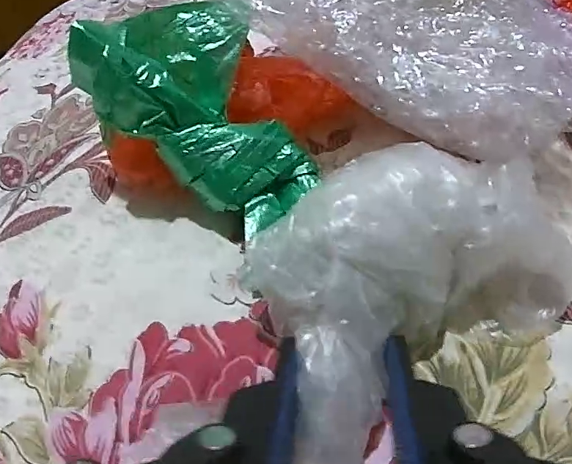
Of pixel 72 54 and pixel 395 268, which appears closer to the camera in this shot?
pixel 395 268

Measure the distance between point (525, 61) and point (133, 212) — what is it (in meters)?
0.159

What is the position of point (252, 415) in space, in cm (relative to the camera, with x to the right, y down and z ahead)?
(-0.8, 3.8, 8.8)

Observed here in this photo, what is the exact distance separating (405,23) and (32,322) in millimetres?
166

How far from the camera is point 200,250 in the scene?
6.27 inches

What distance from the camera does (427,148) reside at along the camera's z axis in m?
0.125

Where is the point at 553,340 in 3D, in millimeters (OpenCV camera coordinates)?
(84, 35, 122)

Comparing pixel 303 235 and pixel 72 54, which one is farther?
pixel 72 54

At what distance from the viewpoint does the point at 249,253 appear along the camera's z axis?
0.118 m

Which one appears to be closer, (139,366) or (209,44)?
(139,366)

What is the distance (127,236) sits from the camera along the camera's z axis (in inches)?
6.53

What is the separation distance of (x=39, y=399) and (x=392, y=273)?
115 millimetres

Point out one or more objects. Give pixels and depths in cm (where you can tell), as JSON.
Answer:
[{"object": "table", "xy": [54, 278], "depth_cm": 15.4}, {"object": "clear bag", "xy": [406, 234]}]

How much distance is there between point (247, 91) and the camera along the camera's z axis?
6.32 inches

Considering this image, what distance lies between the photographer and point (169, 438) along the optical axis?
4.42 inches

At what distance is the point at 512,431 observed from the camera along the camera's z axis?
105 mm

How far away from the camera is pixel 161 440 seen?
0.112 meters

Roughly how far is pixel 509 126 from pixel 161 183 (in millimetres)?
131
